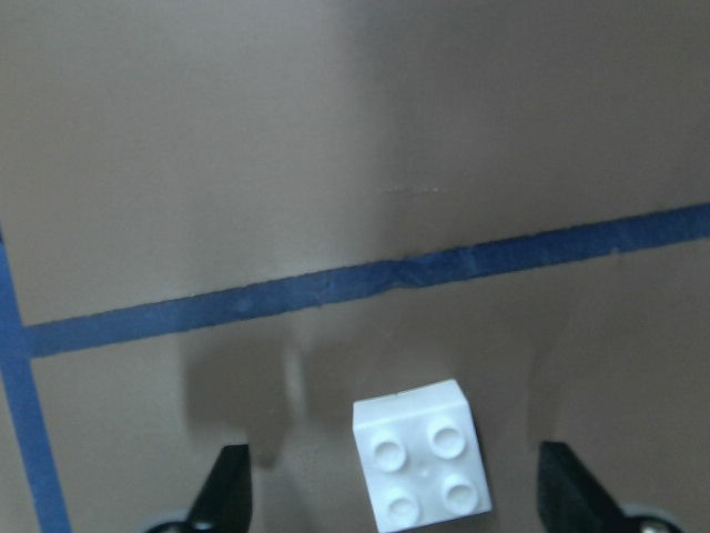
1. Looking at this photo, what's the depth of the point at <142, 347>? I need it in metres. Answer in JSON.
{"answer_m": 0.162}
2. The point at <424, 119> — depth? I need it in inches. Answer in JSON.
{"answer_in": 6.0}
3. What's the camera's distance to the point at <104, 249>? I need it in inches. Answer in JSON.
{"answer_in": 6.2}
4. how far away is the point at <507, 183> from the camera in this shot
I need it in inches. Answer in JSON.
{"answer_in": 6.1}
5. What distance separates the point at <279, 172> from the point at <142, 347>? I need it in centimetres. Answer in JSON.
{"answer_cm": 7.0}
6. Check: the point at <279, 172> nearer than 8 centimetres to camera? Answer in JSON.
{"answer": false}
